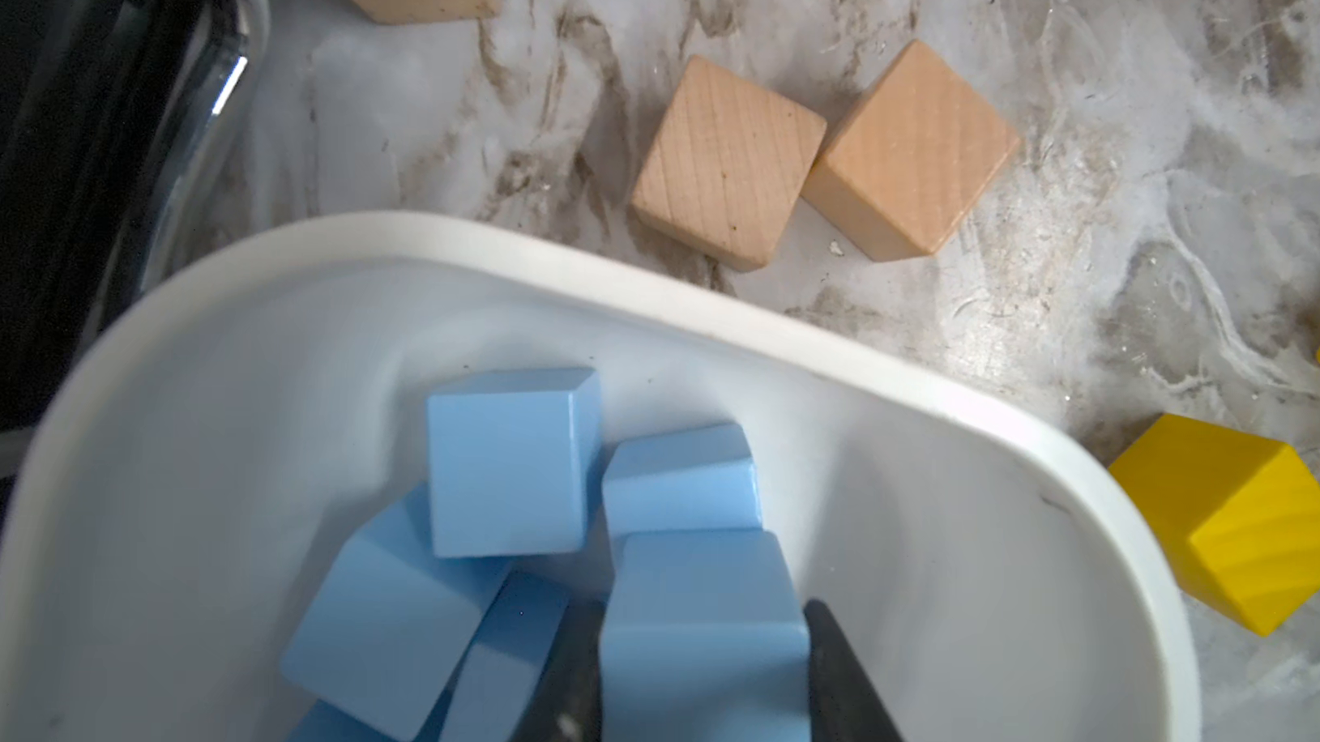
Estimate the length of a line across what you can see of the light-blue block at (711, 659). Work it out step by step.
Physical size ≈ 3.0 cm
Edge pixels: (601, 661), (808, 658)
Apparent size = √((808 - 601)² + (661 - 658)²) = 207 px
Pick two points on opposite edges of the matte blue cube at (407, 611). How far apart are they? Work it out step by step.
Physical size ≈ 2.9 cm
Edge pixels: (330, 569), (467, 645)
Apparent size = √((467 - 330)² + (645 - 569)²) = 157 px
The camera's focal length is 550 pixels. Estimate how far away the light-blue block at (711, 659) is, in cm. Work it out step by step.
Depth = focal length × physical size / apparent size = 550 × 3.0 / 207 = 8.0 cm
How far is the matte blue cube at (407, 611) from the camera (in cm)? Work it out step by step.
Depth = focal length × physical size / apparent size = 550 × 2.9 / 157 = 10.2 cm
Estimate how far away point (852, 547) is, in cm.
13.8
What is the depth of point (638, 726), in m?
0.079
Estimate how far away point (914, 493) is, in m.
0.136
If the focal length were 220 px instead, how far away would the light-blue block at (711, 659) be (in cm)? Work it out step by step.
Depth = focal length × physical size / apparent size = 220 × 3.0 / 207 = 3.2 cm
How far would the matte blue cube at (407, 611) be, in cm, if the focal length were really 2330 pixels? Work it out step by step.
Depth = focal length × physical size / apparent size = 2330 × 2.9 / 157 = 43.0 cm
